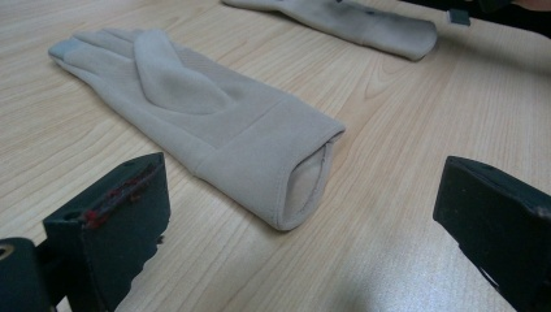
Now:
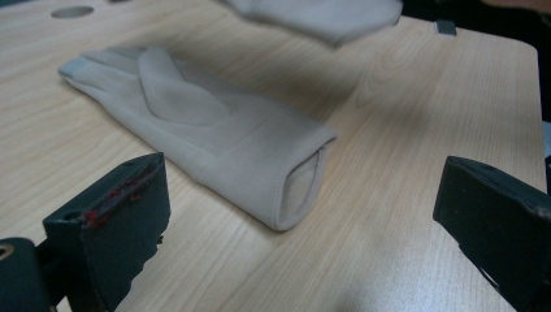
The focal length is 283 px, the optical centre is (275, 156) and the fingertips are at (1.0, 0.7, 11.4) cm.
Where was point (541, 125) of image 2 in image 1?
out of view
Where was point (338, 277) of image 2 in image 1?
[345, 283]
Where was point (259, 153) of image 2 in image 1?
[262, 146]
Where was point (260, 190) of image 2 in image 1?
[262, 186]
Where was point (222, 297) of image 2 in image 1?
[220, 302]
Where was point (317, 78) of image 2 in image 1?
[324, 67]
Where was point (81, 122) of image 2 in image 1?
[71, 108]
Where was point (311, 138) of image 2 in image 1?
[317, 130]
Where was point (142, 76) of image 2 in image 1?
[138, 59]
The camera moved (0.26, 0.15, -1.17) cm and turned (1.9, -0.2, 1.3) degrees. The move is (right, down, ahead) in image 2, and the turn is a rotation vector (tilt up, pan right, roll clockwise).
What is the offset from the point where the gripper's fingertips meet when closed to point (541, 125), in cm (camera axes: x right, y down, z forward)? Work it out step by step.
Same point in image 1: out of view, so can't triangulate
Depth ≈ 21.5 cm
Right of the camera ≈ 20.4 cm
Down from the camera ≈ -2.4 cm
From the fingertips = (right, down, depth) - fingertips = (20.4, -2.4, 21.5) - (1.0, 0.7, 11.4) = (19.4, -3.1, 10.1) cm
Between the fingers? no
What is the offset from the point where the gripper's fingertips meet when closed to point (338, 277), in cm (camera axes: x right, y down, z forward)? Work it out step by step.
Same point in image 1: (345, 283)
Lens distortion: small
With the camera's turn undone = (345, 283) rotated by (-1.9, 0.2, -1.3) degrees = (350, 293)
Parallax in y = 293 - 277 = 16 px
Pixels from centre = 293 - 156 = 137 px
Depth = (focal length × move down - pixels from centre × move ahead) / parallax = (283 × 0.15 - 137 × (-1.17)) / 16 = (42.45 - (-160.29)) / 16 = 202.74 / 16 = 12.7 cm
Right of the camera = (x - centre x) × depth / focal length = (338 - 275) × 12.7 / 283 = 2.8 cm
Down from the camera = (y - centre y) × depth / focal length = (277 - 156) × 12.7 / 283 = 5.4 cm
From the fingertips = (right, down, depth) - fingertips = (2.8, 5.4, 12.7) - (1.0, 0.7, 11.4) = (1.8, 4.7, 1.3) cm
Between the fingers? no
